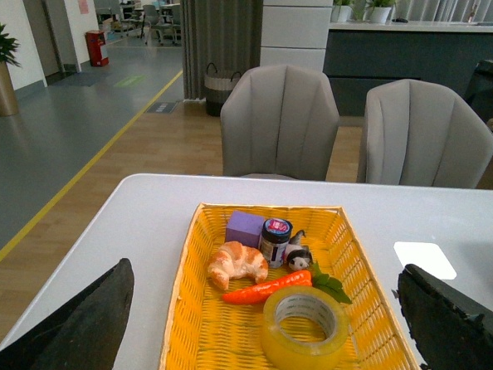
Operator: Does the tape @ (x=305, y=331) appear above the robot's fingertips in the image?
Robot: No.
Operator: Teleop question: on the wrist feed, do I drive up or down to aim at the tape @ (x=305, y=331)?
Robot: Nudge it down.
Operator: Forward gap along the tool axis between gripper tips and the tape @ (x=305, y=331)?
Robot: Roughly 0.239 m.
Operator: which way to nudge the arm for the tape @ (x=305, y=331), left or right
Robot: It's right for the tape @ (x=305, y=331).
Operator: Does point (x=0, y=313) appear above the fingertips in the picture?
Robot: No.
